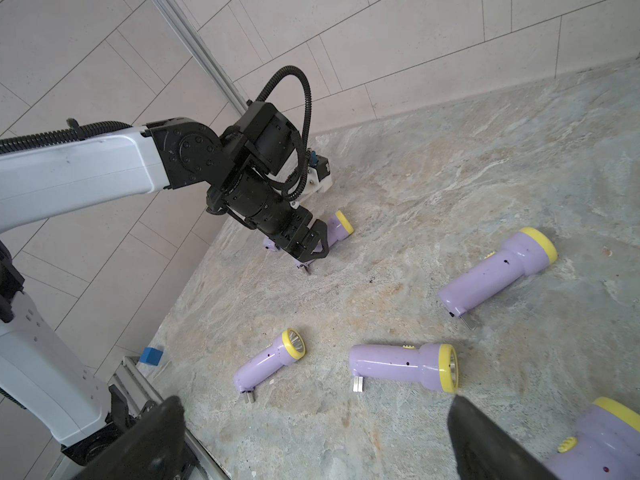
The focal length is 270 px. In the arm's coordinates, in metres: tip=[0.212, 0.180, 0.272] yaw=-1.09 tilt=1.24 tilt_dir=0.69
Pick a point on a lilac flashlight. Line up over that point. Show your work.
Lilac flashlight: pixel (285, 351)
Going straight down, the gripper lands at: (452, 471)
Error right in the image ≈ -0.185 m
Error up in the image ≈ 0.137 m
Image right, in the arm's axes = (cos(yaw), sin(yaw)) = (cos(-1.09), sin(-1.09)) = (0.462, -0.887)
Image up, in the arm's axes = (-sin(yaw), cos(yaw)) = (0.887, 0.462)
Move = error right × image right + error up × image up = -0.185 × (0.462, -0.887) + 0.137 × (0.887, 0.462) = (0.036, 0.227) m
Goal = tip + move = (0.212, 0.180) + (0.036, 0.227) = (0.248, 0.407) m
Length of the move = √(0.036² + 0.227²) = 0.230 m
Already lined up (within 0.02 m)? 0.230 ≥ 0.02, so no
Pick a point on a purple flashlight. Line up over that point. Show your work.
Purple flashlight: pixel (528, 254)
Going straight down, the gripper lands at: (452, 471)
Error right in the image ≈ 0.139 m
Error up in the image ≈ 0.170 m
Image right, in the arm's axes = (cos(yaw), sin(yaw)) = (cos(-1.09), sin(-1.09)) = (0.462, -0.887)
Image up, in the arm's axes = (-sin(yaw), cos(yaw)) = (0.887, 0.462)
Move = error right × image right + error up × image up = 0.139 × (0.462, -0.887) + 0.170 × (0.887, 0.462) = (0.215, -0.045) m
Goal = tip + move = (0.212, 0.180) + (0.215, -0.045) = (0.427, 0.135) m
Length of the move = √(0.215² + (-0.045)²) = 0.220 m
Already lined up (within 0.02 m)? 0.220 ≥ 0.02, so no
